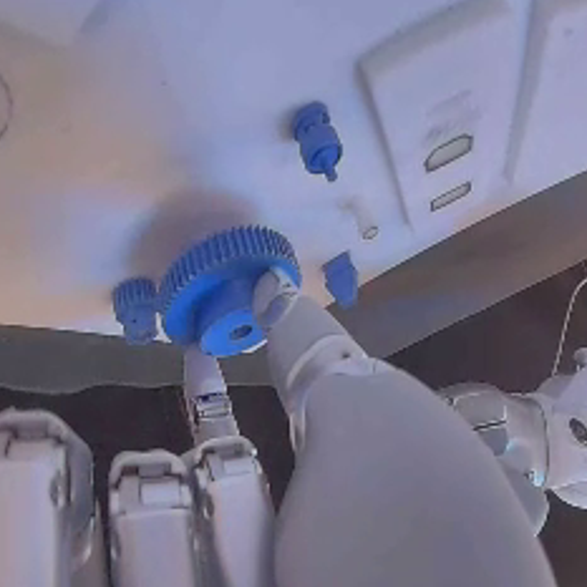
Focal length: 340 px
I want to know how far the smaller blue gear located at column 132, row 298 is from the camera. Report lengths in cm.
~14.7 cm

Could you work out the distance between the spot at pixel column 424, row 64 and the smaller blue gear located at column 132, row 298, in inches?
~5.4 in

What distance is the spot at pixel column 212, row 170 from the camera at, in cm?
~12.1 cm

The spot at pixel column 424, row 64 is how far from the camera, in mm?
~101 mm

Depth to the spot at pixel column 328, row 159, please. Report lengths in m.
~0.114 m

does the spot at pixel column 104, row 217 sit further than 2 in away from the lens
yep

